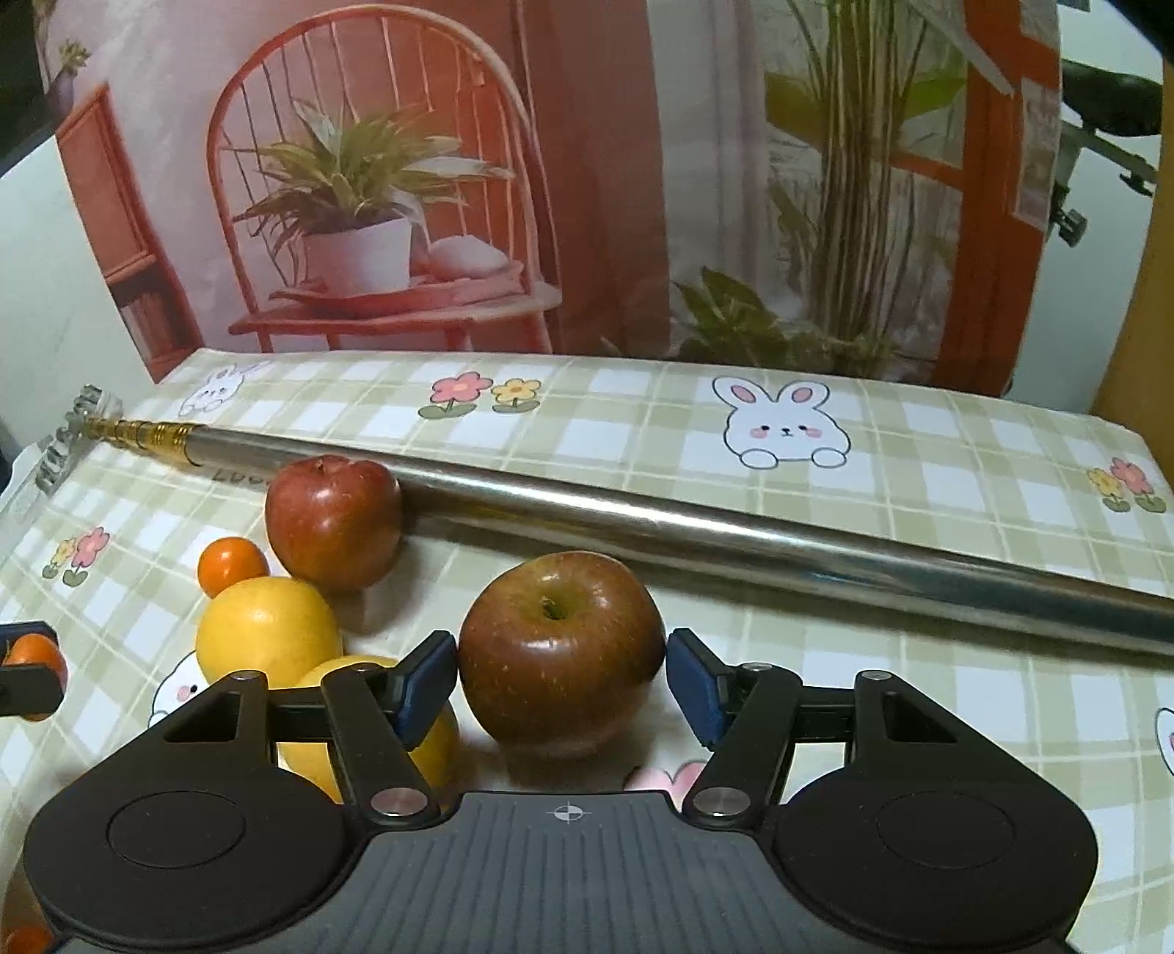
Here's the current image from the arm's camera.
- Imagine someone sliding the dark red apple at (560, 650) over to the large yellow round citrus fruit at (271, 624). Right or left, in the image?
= left
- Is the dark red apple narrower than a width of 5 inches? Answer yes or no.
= Yes
